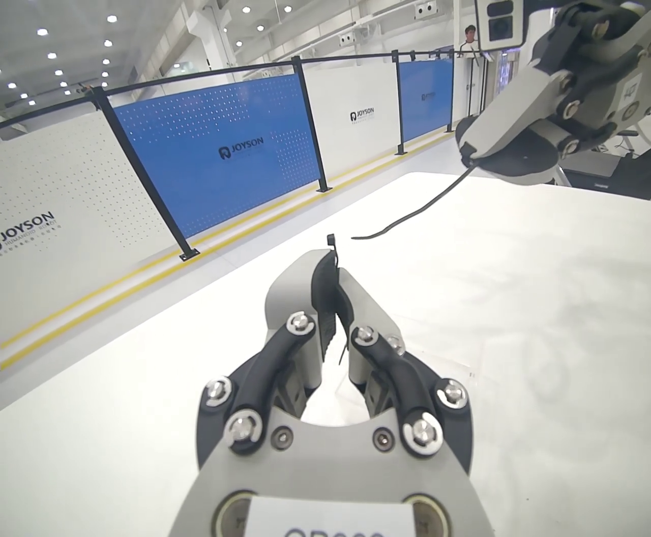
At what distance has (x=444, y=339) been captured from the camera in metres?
0.243

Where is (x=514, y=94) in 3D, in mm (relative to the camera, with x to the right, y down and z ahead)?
(119, -114, 148)

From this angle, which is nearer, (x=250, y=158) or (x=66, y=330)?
(x=66, y=330)

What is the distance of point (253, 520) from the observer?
0.044 m

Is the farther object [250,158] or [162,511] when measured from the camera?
[250,158]

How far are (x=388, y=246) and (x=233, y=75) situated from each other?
2.291 metres

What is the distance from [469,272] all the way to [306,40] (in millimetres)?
6068

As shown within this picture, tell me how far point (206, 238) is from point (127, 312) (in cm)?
83.4

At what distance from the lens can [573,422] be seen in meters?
0.162

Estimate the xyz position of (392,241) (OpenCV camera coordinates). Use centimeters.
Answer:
(10.4, -4.5, 40.9)

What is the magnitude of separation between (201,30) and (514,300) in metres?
5.370

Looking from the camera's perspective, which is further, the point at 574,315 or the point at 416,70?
the point at 416,70

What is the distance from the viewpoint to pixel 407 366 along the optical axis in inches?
3.10

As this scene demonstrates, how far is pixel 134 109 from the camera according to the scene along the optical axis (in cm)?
146.5

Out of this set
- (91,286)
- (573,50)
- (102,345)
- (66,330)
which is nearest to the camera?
(573,50)

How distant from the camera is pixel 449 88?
3.368 m

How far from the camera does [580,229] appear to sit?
0.340m

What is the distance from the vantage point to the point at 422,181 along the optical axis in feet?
1.995

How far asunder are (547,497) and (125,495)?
30.6cm

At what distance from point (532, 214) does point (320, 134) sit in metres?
2.411

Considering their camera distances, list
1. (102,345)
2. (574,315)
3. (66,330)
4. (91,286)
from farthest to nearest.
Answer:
1. (91,286)
2. (66,330)
3. (102,345)
4. (574,315)

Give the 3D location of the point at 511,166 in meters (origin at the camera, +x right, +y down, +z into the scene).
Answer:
(0.121, -0.069, 0.158)

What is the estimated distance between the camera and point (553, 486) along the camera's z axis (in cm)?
13.6
